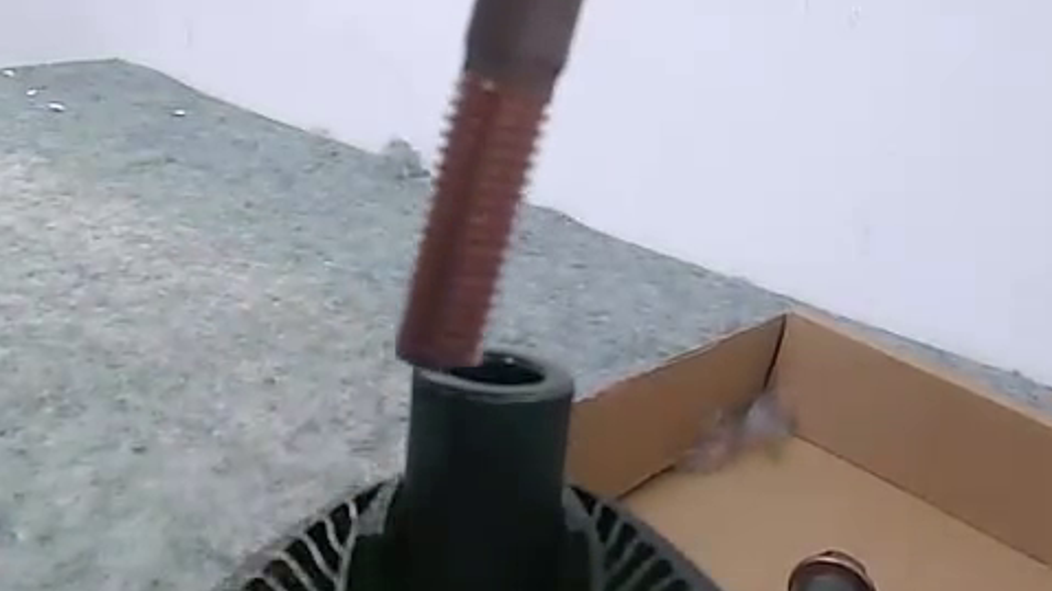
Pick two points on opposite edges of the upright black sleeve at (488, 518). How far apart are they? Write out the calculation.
Real size ~ 2.0 cm
Endpoints: (393, 512), (564, 524)
Size in pixels = sqrt((564 - 393)**2 + (524 - 512)**2) = 171 px
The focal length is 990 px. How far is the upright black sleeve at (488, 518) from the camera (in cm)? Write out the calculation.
Depth = focal length * real size / size in pixels = 990 * 2.0 / 171 = 11.6 cm
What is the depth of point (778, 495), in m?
0.301
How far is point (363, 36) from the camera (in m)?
0.561
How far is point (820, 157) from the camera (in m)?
0.438
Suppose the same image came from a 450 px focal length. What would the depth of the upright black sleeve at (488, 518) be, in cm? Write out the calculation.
Depth = focal length * real size / size in pixels = 450 * 2.0 / 171 = 5.3 cm
